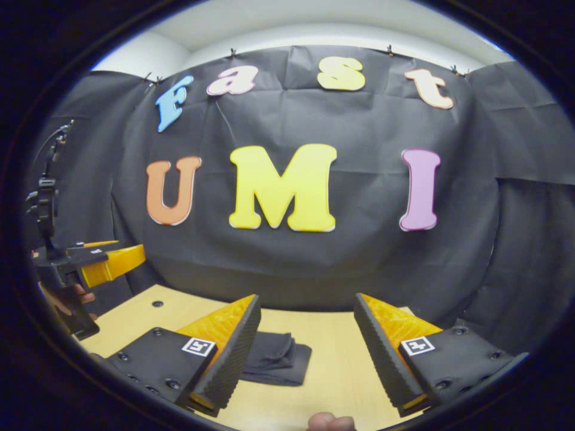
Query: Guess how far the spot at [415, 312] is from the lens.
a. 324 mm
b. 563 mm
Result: b
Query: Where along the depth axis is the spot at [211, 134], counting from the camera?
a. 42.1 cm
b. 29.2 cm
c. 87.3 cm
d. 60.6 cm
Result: d
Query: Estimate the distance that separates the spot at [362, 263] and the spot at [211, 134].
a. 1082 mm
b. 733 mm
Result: b
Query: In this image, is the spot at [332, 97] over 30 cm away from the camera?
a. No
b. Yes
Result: b
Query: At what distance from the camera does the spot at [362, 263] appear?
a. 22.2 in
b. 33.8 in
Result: a
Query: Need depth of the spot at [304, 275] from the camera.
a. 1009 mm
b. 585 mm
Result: b
